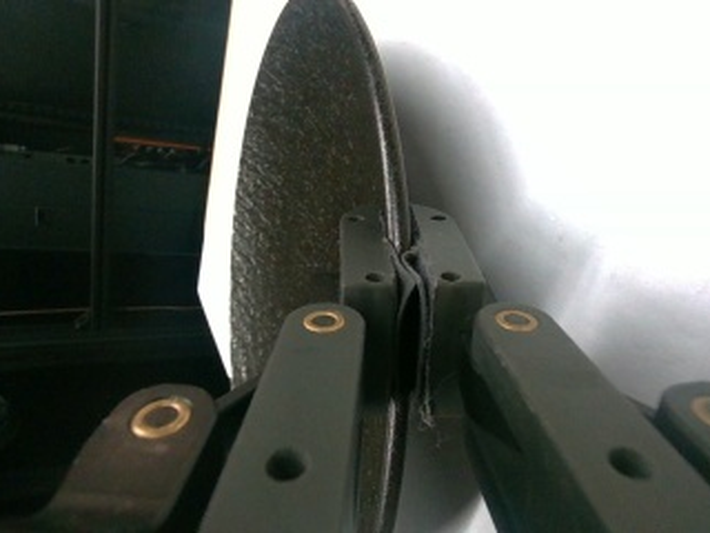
What is the distance between the camera and the spot at column 611, row 289, in m?
Around 0.096 metres.

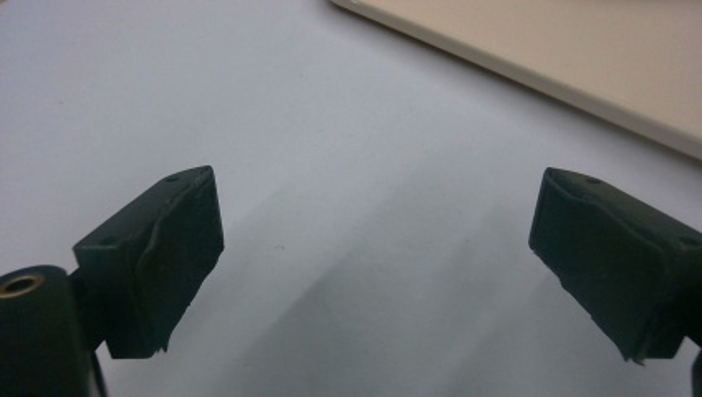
What is the distance between the camera and the spot at column 391, row 356, in m?
Around 0.107 metres.

